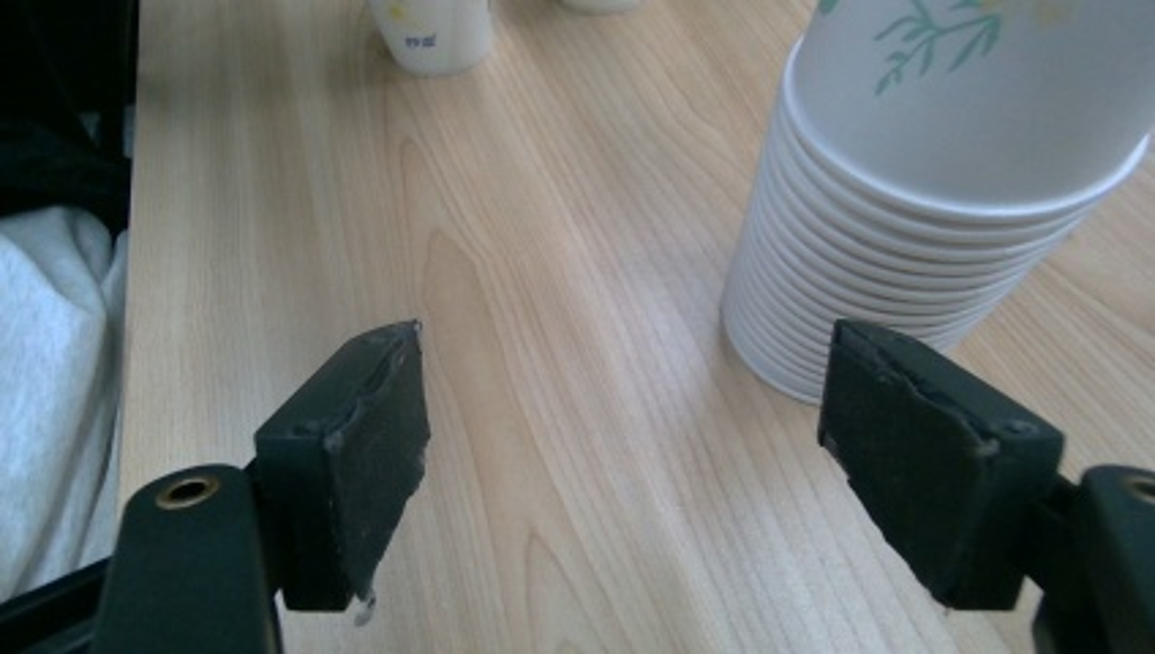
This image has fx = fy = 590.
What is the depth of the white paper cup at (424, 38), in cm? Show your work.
True size ≈ 5.1 cm
Opposite edges: (385, 38), (491, 38)
Size in pixels = 491 − 385 = 106 px
Depth = focal length × true size / size in pixels = 590 × 5.1 / 106 = 28.4 cm
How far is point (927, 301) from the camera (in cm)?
14.4
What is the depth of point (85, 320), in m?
0.224
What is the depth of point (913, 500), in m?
0.078
